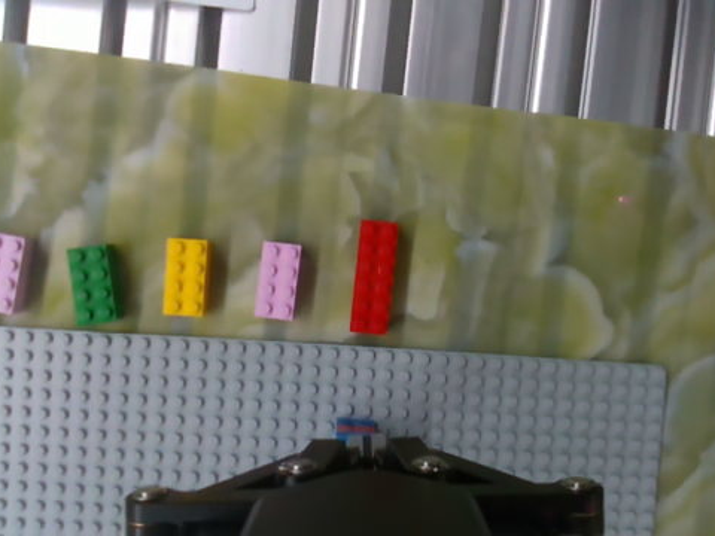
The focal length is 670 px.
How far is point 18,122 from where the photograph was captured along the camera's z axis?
0.924ft

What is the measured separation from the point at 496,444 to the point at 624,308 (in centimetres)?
8.1

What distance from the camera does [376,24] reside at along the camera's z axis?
284 millimetres

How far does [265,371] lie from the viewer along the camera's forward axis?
287 mm

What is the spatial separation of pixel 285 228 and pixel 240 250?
0.83 inches

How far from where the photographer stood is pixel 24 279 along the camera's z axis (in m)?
0.282

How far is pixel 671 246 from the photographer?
28.9 centimetres

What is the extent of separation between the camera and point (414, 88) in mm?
286

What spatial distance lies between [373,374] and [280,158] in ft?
0.326

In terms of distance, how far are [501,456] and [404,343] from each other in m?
0.064

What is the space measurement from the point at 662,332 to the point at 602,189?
68mm

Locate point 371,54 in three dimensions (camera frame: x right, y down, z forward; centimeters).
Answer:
(0.6, -9.1, 28.5)

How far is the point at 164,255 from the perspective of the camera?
11.22 inches

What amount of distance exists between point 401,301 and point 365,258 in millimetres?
27

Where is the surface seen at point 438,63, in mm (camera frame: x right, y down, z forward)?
(35, -87, 286)

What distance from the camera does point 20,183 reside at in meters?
0.283

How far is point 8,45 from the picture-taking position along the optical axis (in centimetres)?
28.0

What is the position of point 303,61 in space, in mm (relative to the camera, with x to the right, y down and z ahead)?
(-23, -87, 284)
